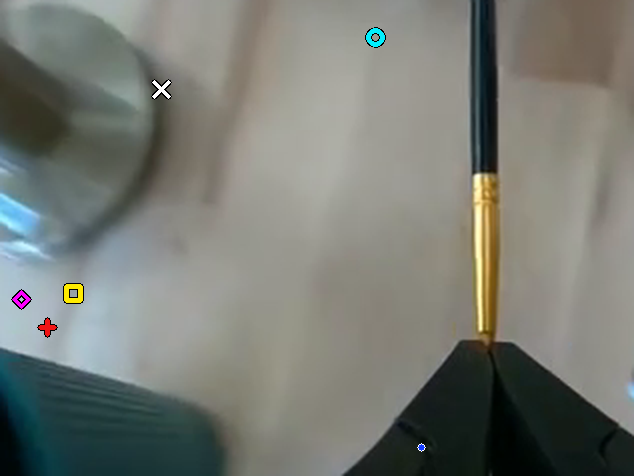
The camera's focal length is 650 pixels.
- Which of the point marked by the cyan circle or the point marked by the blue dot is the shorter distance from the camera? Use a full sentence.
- Looking at the point marked by the cyan circle and the point marked by the blue dot, the camera sits closer to the point marked by the blue dot.
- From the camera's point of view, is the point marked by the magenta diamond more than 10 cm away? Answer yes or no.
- yes
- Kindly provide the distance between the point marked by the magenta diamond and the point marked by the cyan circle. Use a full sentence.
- The real-world distance between the point marked by the magenta diamond and the point marked by the cyan circle is approximately 16.8 cm.
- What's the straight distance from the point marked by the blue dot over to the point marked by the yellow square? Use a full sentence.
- The distance from the point marked by the blue dot to the point marked by the yellow square is 21.9 cm.
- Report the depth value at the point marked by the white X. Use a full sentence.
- From the viewpoint of this photo, the point marked by the white X is 27.3 cm away.
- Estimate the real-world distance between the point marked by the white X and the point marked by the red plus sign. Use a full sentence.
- The point marked by the white X and the point marked by the red plus sign are 10.1 cm apart.
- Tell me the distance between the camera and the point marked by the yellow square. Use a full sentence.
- Measured from the camera, the point marked by the yellow square is 26.1 cm away.
